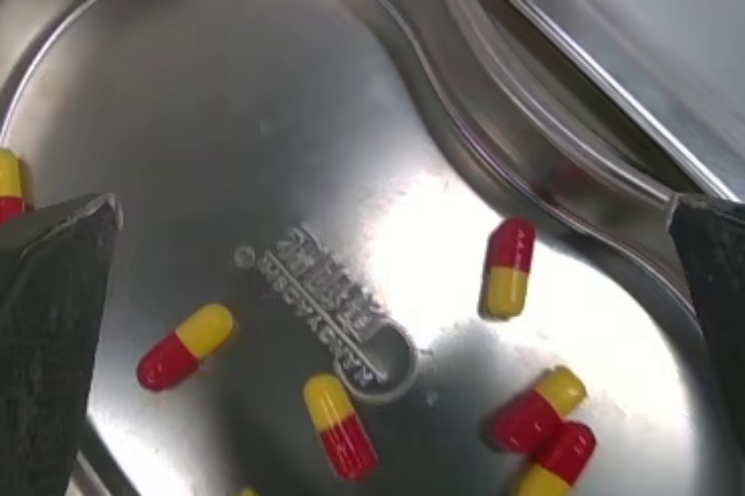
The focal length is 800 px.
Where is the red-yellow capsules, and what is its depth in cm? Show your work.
Pixel: (340, 428)
Edges: (313, 376), (361, 476)
Apparent span = √((361 - 313)² + (476 - 376)²) = 111 px
Physical span ≈ 2.0 cm
Depth = focal length · physical span / apparent span = 800 · 2.0 / 111 = 14.4 cm
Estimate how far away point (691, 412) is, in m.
0.146
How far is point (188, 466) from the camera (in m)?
0.146
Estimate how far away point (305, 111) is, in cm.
17.0
